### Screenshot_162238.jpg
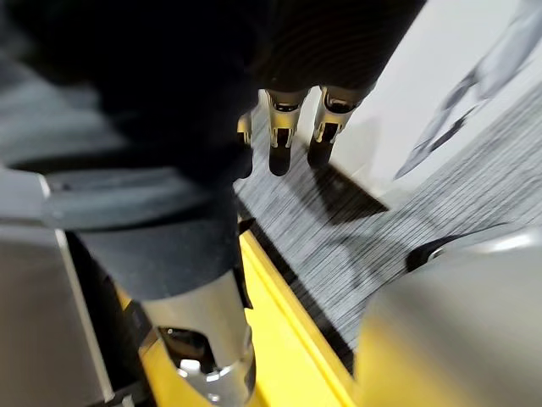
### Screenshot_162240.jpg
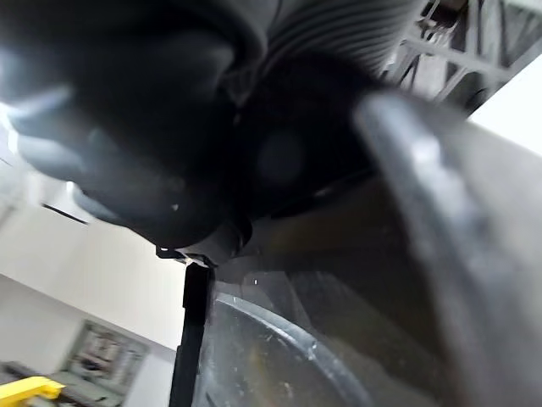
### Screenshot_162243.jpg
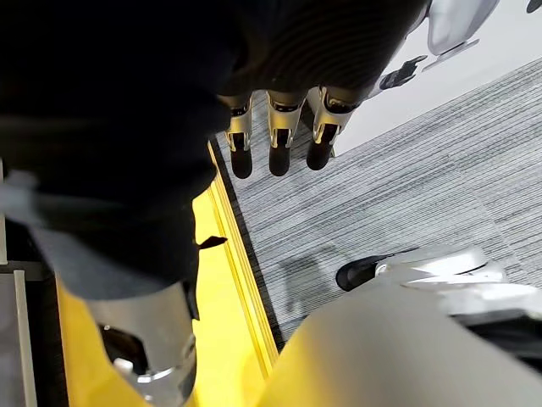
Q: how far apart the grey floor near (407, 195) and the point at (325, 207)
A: approx. 0.171 m
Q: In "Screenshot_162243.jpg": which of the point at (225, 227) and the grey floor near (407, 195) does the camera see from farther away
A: the grey floor near (407, 195)
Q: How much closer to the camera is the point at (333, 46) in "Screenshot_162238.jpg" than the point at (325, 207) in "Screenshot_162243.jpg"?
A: 0.525 m
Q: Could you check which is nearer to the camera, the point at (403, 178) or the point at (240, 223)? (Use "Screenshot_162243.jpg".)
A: the point at (403, 178)
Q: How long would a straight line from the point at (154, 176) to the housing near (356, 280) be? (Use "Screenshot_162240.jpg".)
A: approx. 0.055 m
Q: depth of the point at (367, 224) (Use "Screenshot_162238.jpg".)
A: approx. 0.553 m
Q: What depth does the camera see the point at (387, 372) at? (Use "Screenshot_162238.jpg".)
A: approx. 0.117 m
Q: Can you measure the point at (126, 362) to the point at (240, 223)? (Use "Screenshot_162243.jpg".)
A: approx. 0.592 m
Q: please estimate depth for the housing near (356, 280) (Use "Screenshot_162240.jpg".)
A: approx. 0.063 m
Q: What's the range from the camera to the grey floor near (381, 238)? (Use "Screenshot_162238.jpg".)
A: approx. 0.539 m
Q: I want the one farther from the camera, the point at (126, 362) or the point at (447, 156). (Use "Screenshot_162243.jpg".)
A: the point at (447, 156)
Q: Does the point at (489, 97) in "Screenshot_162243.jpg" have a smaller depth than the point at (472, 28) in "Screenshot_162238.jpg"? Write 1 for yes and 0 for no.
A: 0
